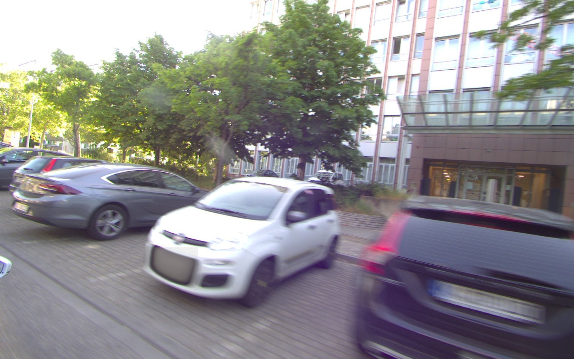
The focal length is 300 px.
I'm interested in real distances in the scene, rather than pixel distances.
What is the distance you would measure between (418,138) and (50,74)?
2302 centimetres

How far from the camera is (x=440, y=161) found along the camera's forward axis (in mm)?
18916

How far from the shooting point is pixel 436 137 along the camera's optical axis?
729 inches

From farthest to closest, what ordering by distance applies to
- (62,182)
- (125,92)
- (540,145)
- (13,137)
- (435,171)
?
(13,137) > (435,171) > (125,92) > (540,145) > (62,182)

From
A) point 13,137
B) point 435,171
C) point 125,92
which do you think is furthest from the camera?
point 13,137

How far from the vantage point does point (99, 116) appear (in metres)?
17.6

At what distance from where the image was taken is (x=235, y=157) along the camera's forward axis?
51.0 ft

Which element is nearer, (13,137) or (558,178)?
(558,178)

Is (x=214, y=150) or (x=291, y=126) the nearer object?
(x=291, y=126)

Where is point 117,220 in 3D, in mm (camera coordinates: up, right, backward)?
(-613, -3318, -5713)

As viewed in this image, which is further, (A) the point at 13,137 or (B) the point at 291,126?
(A) the point at 13,137

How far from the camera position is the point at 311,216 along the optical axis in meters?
4.63

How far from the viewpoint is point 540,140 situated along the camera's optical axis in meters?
15.8

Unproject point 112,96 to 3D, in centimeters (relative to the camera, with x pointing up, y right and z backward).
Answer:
(560, -1131, -1896)

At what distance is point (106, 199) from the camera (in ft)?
18.1

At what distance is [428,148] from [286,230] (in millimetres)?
17467

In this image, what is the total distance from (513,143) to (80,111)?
24828 millimetres

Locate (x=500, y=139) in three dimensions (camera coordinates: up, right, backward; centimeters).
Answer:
(262, 1205, -1677)

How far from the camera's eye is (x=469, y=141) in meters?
17.6

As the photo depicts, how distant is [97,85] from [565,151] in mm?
26790

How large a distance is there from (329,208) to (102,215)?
4.19 meters

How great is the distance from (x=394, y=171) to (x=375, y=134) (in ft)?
12.2

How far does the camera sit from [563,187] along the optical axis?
15506mm
